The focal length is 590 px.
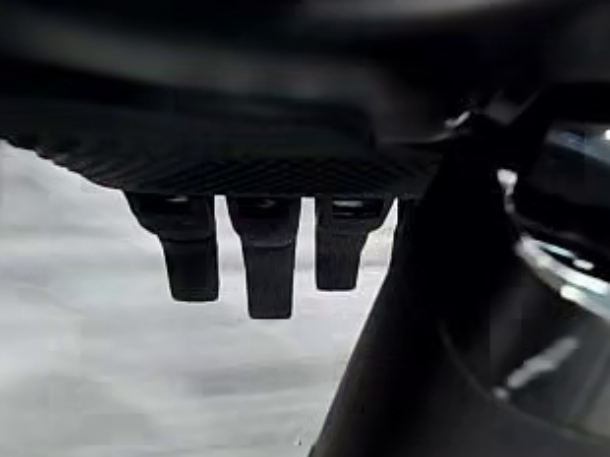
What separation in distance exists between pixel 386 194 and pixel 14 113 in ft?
0.174

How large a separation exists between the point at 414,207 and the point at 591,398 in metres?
0.037

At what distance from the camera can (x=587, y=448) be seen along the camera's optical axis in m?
0.071

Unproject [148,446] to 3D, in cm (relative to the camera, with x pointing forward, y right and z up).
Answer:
(56.0, -15.2, -21.0)

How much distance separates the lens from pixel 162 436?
56.5 cm

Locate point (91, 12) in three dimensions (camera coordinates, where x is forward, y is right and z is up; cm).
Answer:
(5.6, -1.9, 1.9)

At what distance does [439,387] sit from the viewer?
78 mm

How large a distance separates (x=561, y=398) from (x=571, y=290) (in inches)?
0.56

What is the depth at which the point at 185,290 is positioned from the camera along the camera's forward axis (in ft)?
0.536

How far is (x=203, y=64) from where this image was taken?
0.204 feet

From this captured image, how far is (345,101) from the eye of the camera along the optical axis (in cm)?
6.6

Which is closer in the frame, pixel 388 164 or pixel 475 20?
pixel 475 20

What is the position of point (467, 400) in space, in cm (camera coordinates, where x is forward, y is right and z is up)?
(7.6, 2.2, -2.3)

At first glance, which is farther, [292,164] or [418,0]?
[292,164]

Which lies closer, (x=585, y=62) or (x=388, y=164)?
(x=585, y=62)

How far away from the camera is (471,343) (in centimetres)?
7.5

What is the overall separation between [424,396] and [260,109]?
0.144 ft

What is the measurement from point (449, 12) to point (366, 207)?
0.058m

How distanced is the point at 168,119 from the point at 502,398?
5.3 centimetres

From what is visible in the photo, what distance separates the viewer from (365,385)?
0.090m

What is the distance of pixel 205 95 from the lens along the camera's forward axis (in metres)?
0.066
